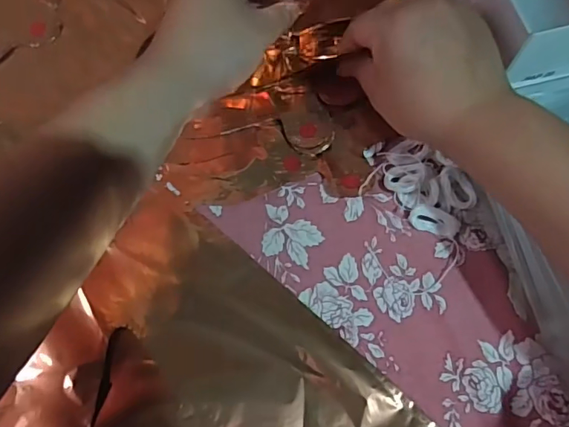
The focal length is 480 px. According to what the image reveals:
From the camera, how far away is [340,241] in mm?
390

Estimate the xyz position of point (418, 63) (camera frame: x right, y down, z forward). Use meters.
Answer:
(0.089, -0.099, 0.319)

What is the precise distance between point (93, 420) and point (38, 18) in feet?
1.18

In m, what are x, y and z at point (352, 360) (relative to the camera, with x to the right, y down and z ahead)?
(0.051, 0.110, 0.360)

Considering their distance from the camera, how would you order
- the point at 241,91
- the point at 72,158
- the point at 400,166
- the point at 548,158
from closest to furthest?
the point at 72,158
the point at 548,158
the point at 400,166
the point at 241,91

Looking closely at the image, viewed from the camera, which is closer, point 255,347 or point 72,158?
point 72,158

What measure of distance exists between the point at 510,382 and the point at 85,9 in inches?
19.38

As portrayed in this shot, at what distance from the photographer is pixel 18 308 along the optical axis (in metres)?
0.25

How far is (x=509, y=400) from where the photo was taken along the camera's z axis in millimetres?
351

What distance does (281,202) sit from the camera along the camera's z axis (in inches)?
15.76

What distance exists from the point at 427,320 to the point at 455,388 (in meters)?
0.05

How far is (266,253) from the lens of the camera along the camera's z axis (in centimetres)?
38.7

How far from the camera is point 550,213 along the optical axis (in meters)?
0.29

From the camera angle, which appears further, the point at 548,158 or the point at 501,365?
the point at 501,365

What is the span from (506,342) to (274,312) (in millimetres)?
177

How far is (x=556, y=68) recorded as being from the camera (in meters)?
0.41

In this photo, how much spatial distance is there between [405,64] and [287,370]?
9.15 inches

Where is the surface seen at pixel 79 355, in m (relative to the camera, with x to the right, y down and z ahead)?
(-0.151, 0.104, 0.353)

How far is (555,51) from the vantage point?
39.5cm

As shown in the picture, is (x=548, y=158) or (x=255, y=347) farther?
(x=255, y=347)

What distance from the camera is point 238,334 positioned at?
1.191 feet

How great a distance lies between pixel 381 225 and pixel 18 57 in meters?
0.36

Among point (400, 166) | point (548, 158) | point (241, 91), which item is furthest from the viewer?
point (241, 91)
